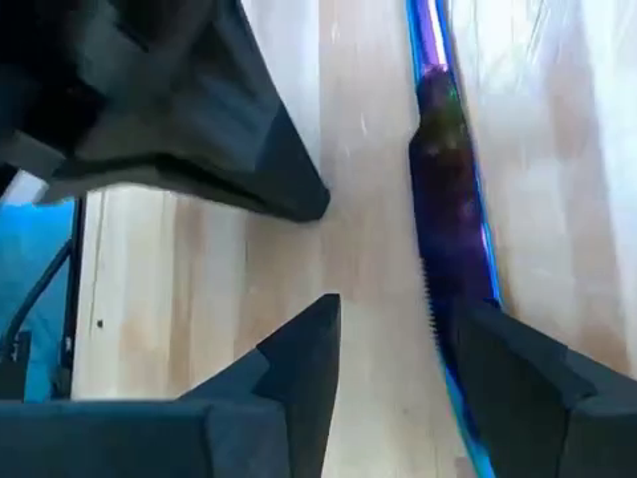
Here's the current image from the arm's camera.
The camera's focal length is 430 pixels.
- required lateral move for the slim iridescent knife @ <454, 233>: right
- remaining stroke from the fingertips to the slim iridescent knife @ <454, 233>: 1 cm
